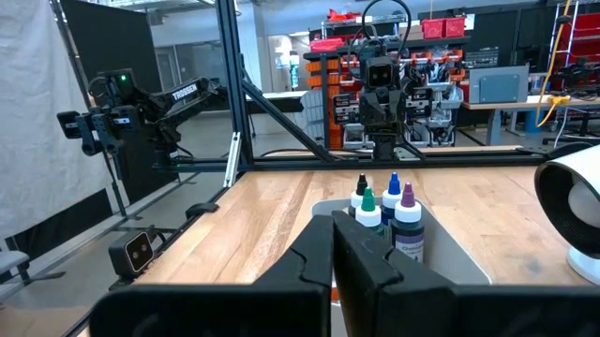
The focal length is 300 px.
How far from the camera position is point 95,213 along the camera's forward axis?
7.526ft

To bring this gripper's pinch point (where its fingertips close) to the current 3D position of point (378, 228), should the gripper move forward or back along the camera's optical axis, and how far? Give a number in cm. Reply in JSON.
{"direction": "forward", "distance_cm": 21.7}

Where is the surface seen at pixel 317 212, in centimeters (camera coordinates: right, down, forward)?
(2.0, 5.8, 40.3)

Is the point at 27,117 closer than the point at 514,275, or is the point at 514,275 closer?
the point at 514,275

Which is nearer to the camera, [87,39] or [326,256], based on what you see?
[326,256]

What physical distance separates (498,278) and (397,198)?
0.507 ft

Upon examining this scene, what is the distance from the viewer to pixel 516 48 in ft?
12.50

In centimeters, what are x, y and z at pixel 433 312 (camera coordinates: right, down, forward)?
(1.7, 1.9, 4.0)

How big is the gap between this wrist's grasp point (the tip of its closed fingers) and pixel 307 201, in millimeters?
494

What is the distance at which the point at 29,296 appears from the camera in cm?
167.0

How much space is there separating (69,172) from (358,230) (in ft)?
8.41

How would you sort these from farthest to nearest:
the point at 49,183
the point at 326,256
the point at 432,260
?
the point at 49,183 > the point at 432,260 > the point at 326,256

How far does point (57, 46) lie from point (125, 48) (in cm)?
56.7

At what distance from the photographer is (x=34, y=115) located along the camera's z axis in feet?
6.08

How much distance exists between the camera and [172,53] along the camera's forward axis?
426.8 cm

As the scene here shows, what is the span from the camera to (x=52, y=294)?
1662 millimetres

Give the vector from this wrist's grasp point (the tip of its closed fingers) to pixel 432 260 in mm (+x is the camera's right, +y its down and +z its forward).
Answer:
(135, 83, 226)

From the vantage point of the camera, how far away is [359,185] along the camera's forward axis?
366 millimetres

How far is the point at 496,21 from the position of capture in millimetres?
3770

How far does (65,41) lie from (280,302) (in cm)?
277.4

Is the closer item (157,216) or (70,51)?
(70,51)

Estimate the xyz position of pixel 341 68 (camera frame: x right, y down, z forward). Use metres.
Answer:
(0.318, -0.808, 2.419)

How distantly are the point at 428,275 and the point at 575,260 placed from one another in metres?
0.43

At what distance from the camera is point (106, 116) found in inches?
23.76

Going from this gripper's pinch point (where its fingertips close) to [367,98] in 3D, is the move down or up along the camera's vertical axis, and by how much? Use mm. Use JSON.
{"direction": "up", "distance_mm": 148}

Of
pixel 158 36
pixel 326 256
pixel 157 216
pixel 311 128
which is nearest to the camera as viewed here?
pixel 326 256

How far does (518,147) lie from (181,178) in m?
3.26
